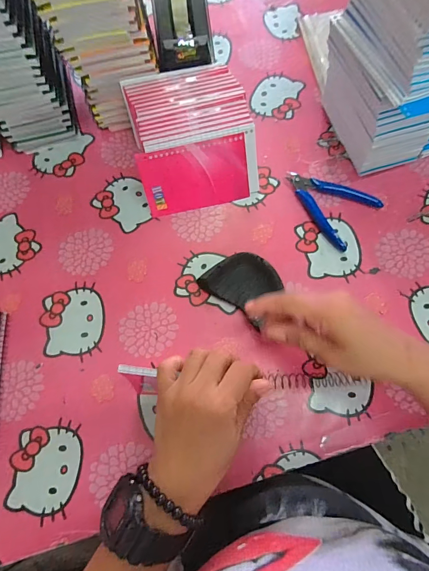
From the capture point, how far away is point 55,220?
0.436 meters

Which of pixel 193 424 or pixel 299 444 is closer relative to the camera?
pixel 193 424

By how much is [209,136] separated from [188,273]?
164 millimetres

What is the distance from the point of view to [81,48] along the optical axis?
374 mm

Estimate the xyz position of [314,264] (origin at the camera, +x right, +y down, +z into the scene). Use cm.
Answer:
(12.2, -2.6, 40.6)

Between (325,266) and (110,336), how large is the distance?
0.876 ft

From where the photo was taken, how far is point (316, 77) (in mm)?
502

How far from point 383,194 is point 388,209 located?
2.2 centimetres

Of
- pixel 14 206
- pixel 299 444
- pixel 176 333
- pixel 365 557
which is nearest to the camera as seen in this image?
pixel 365 557

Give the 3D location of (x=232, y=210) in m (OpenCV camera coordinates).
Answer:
(0.024, -0.098, 0.433)

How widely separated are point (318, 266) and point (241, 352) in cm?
14.0

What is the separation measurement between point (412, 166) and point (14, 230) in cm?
52.6

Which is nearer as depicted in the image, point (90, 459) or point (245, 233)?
point (90, 459)

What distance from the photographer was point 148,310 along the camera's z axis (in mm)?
392

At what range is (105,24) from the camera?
0.358m

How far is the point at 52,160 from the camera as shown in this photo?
46.7 cm

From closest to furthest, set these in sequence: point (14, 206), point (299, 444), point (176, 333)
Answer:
point (299, 444) < point (176, 333) < point (14, 206)

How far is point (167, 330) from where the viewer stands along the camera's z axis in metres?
0.385

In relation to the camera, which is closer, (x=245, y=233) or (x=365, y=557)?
(x=365, y=557)

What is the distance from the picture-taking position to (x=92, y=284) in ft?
1.328

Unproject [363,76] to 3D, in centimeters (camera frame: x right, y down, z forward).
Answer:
(16.2, -22.7, 36.2)

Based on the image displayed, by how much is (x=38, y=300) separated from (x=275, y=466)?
0.324m

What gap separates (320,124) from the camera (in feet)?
1.551
